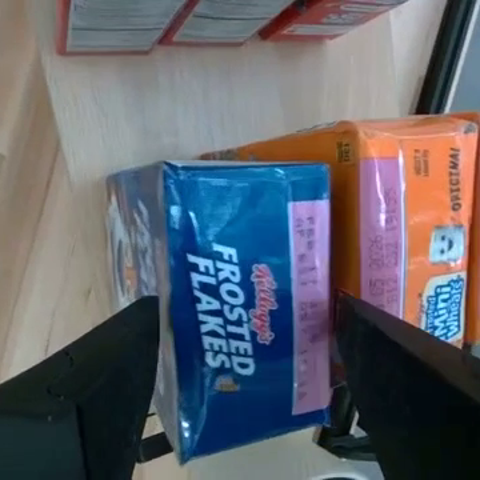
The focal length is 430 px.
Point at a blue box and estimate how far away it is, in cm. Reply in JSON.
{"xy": [219, 224], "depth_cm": 9.4}
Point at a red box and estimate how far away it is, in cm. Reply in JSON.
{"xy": [334, 20], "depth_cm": 19.5}
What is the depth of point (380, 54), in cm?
23.6
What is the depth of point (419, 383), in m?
0.070
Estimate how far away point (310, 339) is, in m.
0.104
